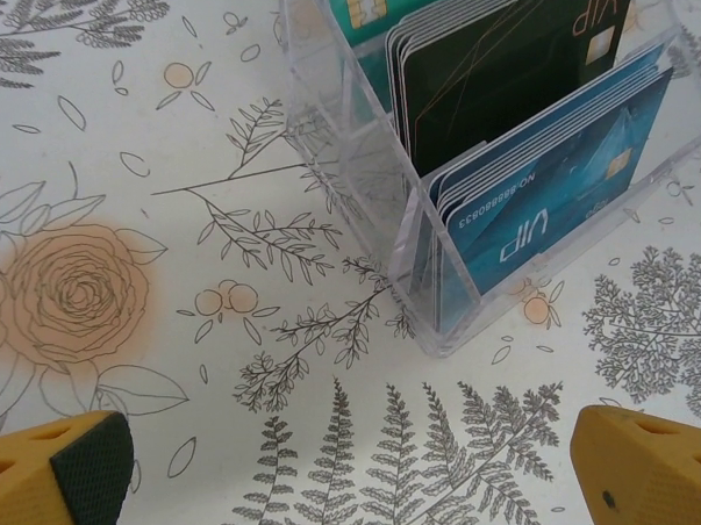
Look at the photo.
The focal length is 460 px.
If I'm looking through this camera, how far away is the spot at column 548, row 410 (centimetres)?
About 16.4 centimetres.
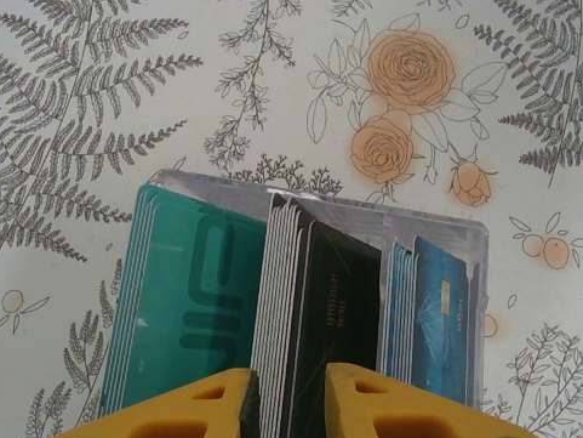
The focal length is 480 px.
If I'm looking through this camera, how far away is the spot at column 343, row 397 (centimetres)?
About 7.7 centimetres.
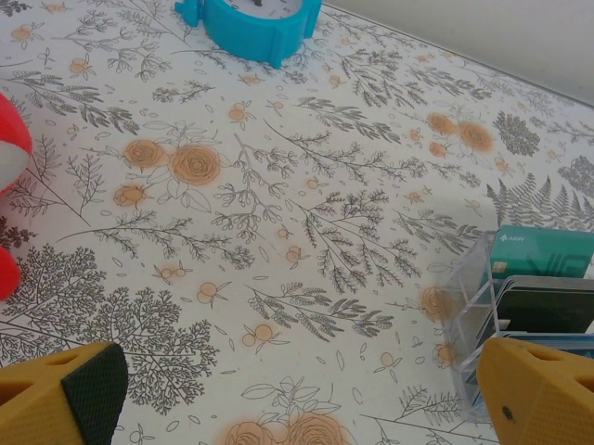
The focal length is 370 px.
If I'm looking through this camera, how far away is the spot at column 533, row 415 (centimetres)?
About 7.3 centimetres.
